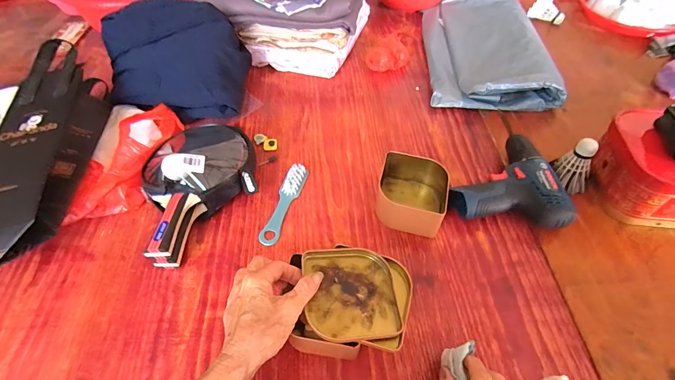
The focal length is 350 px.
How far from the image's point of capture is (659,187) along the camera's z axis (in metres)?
0.443

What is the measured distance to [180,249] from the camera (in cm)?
48.1

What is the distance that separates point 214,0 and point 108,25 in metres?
0.200

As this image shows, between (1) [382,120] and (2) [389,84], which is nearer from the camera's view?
(1) [382,120]

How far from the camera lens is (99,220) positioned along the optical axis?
53.1cm

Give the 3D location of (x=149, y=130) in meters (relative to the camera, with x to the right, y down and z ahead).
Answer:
(-0.337, -0.107, 0.620)

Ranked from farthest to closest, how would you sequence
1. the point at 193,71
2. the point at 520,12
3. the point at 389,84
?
the point at 520,12
the point at 389,84
the point at 193,71

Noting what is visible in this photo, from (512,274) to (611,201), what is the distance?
19.1 centimetres

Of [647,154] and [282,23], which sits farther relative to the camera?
[282,23]

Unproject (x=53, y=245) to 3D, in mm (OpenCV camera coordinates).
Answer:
(-413, 80, 504)

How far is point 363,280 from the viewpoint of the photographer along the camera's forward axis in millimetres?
392

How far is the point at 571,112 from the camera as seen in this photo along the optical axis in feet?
2.162

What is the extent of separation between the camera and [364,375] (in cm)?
39.4

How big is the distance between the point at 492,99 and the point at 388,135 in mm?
207

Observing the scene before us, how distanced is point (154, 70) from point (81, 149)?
0.190 meters

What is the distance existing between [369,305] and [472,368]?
0.118 meters

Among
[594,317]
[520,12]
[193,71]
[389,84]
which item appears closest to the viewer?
[594,317]

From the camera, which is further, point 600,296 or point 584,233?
point 584,233

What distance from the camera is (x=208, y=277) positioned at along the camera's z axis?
1.552 feet

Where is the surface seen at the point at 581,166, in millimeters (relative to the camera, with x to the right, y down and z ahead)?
(363, -35, 515)

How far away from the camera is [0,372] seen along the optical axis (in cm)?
40.3

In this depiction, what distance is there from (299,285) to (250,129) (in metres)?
0.389

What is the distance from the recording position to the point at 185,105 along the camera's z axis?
0.648m
